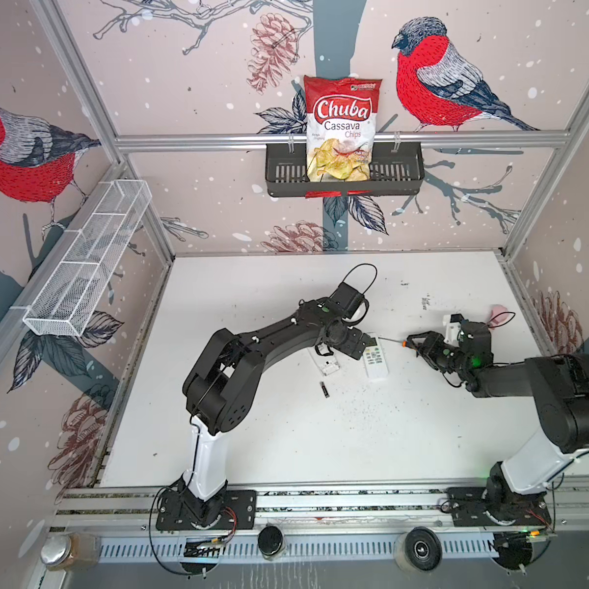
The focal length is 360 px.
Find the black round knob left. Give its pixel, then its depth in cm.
(270, 541), 62.4 cm
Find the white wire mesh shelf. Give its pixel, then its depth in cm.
(67, 299), 71.8 cm
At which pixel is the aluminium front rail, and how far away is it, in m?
(354, 522), 0.734 m
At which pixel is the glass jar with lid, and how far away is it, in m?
(60, 551), 0.611 m
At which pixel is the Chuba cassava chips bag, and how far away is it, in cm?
(341, 114), 84.3 cm
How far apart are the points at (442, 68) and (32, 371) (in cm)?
111.0
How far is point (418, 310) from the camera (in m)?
1.086
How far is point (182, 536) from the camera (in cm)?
72.2
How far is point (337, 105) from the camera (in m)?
0.832
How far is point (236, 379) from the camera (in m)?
0.507
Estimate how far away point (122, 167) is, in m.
0.968
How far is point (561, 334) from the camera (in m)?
1.015
